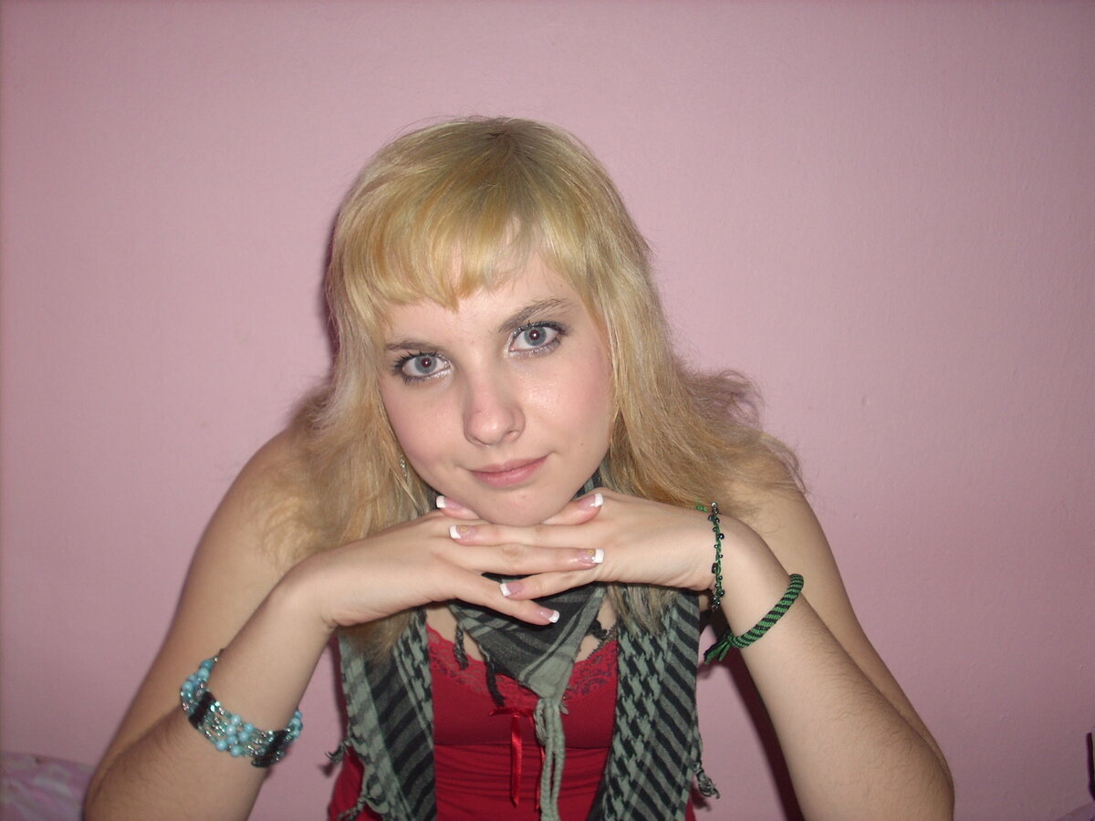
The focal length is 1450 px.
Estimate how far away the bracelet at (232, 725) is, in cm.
82.0
